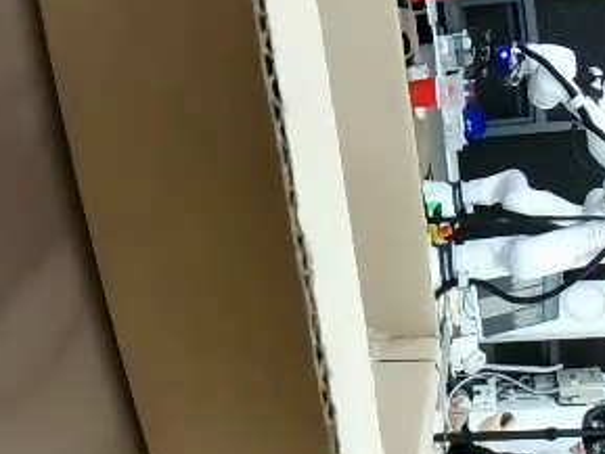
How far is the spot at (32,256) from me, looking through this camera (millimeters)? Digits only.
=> 234
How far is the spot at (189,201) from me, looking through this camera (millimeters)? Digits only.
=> 226
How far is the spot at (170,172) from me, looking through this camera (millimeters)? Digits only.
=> 226
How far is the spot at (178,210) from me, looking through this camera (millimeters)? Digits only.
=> 228
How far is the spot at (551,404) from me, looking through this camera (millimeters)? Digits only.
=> 4741
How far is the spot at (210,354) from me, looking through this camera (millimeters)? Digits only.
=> 240
